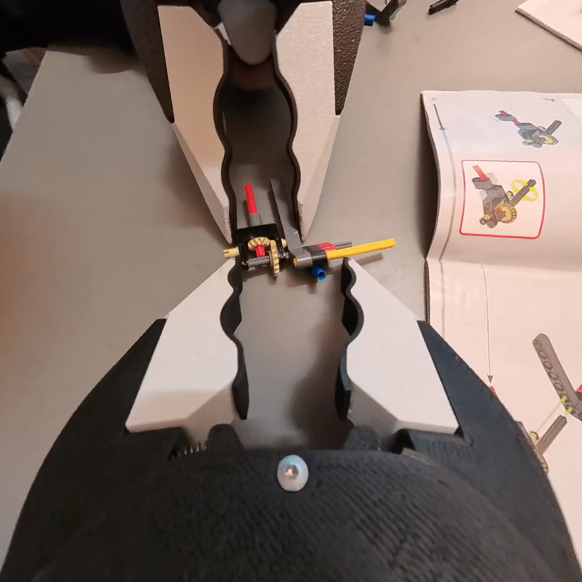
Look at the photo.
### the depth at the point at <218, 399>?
68 millimeters

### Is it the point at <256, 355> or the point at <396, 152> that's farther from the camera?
The point at <396, 152>

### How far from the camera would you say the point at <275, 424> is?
138 millimeters

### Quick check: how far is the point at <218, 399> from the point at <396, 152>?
182 millimeters

